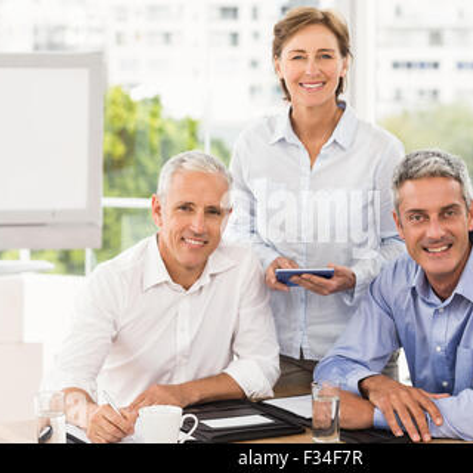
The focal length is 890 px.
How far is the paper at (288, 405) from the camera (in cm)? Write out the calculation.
Endpoints: (263, 402), (311, 396)
Real span ≈ 12.4 cm
Apparent span = √((311 - 263)² + (402 - 396)²) = 48 px
Distance = focal length × real span / apparent span = 890 × 12.4 / 48 = 229.9 cm
